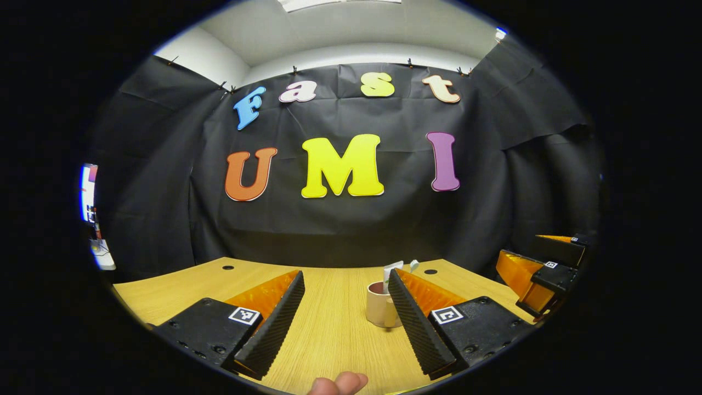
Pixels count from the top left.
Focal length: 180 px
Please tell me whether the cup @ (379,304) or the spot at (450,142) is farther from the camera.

the spot at (450,142)

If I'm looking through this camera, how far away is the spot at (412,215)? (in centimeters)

approximately 56.8cm

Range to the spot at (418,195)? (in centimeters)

approximately 56.7cm

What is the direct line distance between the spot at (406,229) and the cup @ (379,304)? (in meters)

approximately 0.363m

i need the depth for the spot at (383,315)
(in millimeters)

approximately 239mm

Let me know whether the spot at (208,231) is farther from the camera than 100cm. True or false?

false

